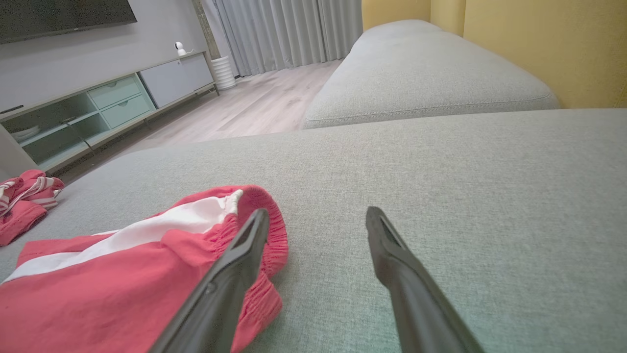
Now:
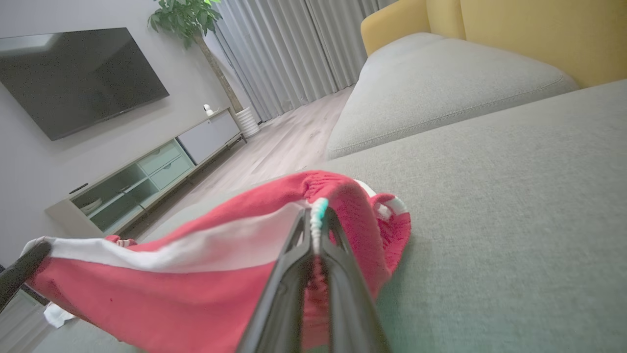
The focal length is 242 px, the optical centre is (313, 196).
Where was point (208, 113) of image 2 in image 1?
[180, 52]
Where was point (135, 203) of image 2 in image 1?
[80, 138]
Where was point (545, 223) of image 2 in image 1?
[525, 239]
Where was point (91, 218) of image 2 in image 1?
[23, 147]
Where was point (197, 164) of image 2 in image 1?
[158, 108]
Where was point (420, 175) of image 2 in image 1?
[400, 162]
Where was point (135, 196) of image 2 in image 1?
[80, 131]
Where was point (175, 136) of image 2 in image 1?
[137, 71]
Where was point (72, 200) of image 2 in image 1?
[2, 121]
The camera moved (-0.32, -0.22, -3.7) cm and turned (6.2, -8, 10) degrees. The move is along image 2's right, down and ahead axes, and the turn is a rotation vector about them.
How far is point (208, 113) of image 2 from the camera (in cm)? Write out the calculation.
In image 1: (180, 52)
Lens distortion: small
Without the rotation = (180, 52) rotated by (-6.2, 8, -10) degrees = (208, 113)
Disparity in x = 208 - 208 = 0 px, too small to triangulate
Depth ≈ 290.3 cm
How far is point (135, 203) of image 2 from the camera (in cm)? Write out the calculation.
In image 1: (80, 138)
Lens distortion: too large to triangulate
Depth ≈ 190.2 cm
